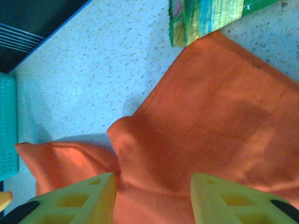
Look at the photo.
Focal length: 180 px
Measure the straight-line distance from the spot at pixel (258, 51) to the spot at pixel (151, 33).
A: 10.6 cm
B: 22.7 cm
A: 10.6 cm
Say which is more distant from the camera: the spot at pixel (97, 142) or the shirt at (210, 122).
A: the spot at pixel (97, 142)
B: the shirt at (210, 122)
A: the spot at pixel (97, 142)
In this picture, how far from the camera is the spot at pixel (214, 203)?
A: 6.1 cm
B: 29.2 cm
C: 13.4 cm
A: 6.1 cm
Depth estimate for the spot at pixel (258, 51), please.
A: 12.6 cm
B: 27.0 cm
A: 12.6 cm
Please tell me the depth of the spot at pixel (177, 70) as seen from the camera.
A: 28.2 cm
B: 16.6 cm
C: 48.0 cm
B: 16.6 cm
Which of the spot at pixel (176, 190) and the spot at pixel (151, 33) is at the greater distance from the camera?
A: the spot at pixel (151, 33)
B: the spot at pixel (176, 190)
A: the spot at pixel (151, 33)
